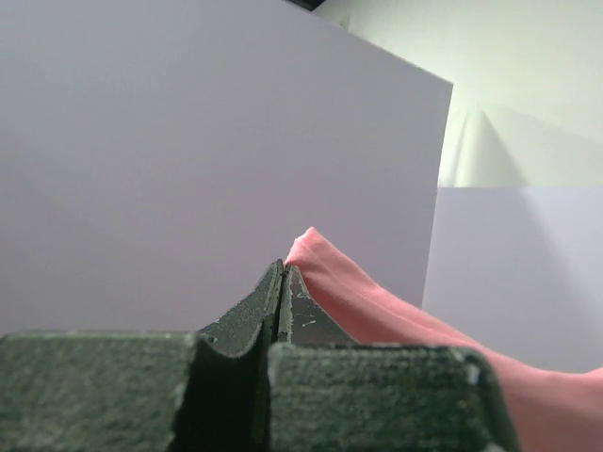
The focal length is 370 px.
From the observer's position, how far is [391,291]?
3.527ft

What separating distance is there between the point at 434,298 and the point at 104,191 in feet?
3.052

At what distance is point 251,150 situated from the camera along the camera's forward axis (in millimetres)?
863

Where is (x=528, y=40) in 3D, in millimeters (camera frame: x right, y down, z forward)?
(686, -567, 1097)

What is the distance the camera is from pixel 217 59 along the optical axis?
2.689ft

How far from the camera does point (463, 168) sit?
1188 mm

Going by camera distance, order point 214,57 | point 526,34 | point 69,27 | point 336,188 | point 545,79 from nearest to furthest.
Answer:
point 69,27 → point 214,57 → point 336,188 → point 545,79 → point 526,34

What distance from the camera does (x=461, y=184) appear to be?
1.183 m

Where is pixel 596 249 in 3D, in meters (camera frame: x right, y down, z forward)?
(0.645, 0.045, 0.793)

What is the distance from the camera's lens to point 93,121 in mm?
717

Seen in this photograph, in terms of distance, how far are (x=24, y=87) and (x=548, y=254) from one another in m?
1.163

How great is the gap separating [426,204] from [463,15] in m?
0.750

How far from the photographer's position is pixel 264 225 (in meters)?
0.885

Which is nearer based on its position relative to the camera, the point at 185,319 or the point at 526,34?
the point at 185,319

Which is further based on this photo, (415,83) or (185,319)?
(415,83)

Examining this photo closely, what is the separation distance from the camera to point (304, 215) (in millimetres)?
933

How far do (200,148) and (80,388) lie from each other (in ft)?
2.713
